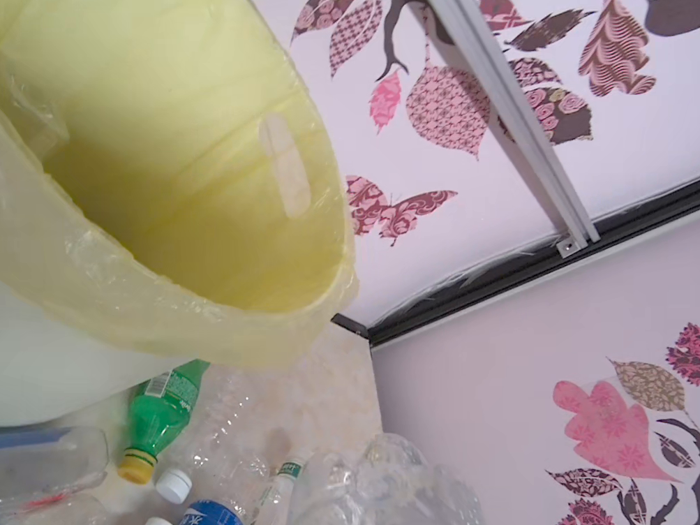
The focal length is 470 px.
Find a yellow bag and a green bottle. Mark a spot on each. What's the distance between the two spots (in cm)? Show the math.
Yellow bag: at (38, 69), depth ≈ 34.9 cm
Green bottle: at (164, 401), depth ≈ 45.4 cm
Gap across the image ≈ 25.8 cm
Depth gap = 45.4 - 34.9 = 10.5 cm
Total distance = √(gap across the image² + depth gap²) = √(25.8² + 10.5²) = 27.9 cm
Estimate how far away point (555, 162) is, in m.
0.584
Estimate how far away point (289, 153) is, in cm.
38.1
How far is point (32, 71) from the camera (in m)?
0.348
